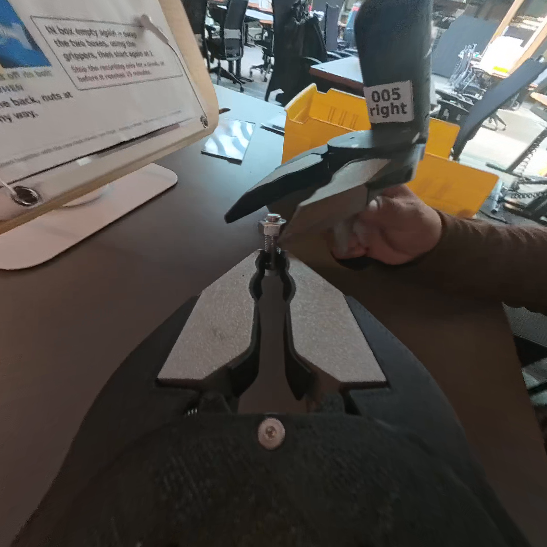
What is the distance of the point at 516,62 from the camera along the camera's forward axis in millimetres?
4129

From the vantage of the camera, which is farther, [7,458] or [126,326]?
[126,326]

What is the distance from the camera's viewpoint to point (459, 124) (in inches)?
68.30

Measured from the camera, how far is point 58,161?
0.522 feet

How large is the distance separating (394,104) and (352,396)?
21.9cm

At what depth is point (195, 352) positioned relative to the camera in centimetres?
7.2

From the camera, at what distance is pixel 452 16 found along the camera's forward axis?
4.06m

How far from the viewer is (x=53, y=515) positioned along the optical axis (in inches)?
1.66

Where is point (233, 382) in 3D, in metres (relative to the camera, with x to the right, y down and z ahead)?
(-0.012, 0.033, 0.070)

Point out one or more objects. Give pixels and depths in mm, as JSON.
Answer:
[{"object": "bolt", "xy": [271, 247], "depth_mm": 134}]

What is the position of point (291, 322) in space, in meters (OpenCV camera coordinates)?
(0.006, 0.018, 0.083)

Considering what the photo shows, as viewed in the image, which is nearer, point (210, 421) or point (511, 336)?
point (210, 421)

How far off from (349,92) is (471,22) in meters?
5.16

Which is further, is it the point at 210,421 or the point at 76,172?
the point at 76,172

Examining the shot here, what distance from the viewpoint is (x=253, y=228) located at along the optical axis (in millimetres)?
299

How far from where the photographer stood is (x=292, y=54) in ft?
5.24

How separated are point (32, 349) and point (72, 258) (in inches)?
3.59

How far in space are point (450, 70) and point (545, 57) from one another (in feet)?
4.83
